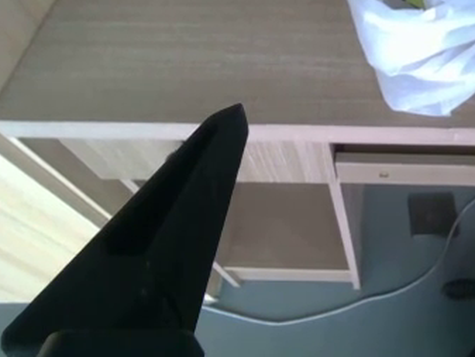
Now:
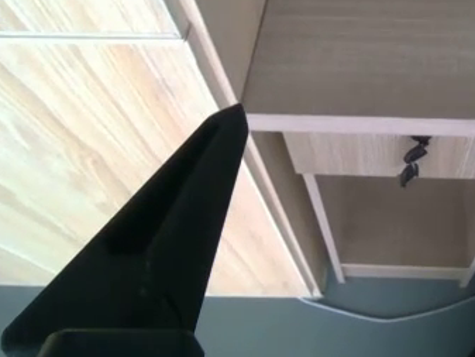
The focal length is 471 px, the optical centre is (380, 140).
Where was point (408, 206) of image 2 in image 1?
[300, 209]
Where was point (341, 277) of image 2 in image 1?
[233, 281]
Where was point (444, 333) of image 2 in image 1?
[334, 335]
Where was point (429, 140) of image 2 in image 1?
hidden
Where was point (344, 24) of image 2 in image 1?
[121, 30]
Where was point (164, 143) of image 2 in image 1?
out of view
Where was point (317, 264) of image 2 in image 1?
hidden
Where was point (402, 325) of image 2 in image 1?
[294, 327]
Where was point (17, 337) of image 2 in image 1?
on the gripper
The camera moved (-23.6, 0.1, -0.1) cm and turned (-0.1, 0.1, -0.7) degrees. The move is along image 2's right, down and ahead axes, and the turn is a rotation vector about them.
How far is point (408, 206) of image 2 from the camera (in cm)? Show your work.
Same point in image 1: (300, 209)
Lens distortion: small
Without the rotation = (300, 209) rotated by (0.1, -0.1, 0.7) degrees = (298, 207)
Disparity in x = 298 - 408 = -110 px
Pixels from centre = 298 - 380 = -82 px
Depth = (focal length × move right - pixels from centre × move ahead) / disparity = (471 × (-23.6) - (-82) × (-0.1)) / (-110) = (-11115.6 - 8.2) / (-110) = -11123.8 / (-110) = 101.1 cm
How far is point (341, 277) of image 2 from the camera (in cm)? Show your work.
Same point in image 1: (233, 281)
Lens distortion: small
Without the rotation = (233, 281) rotated by (0.1, -0.1, 0.7) degrees = (230, 278)
Disparity in x = 230 - 341 = -111 px
Pixels from centre = 230 - 380 = -150 px
Depth = (focal length × move right - pixels from centre × move ahead) / disparity = (471 × (-23.6) - (-150) × (-0.1)) / (-111) = (-11115.6 - 15) / (-111) = -11130.6 / (-111) = 100.3 cm
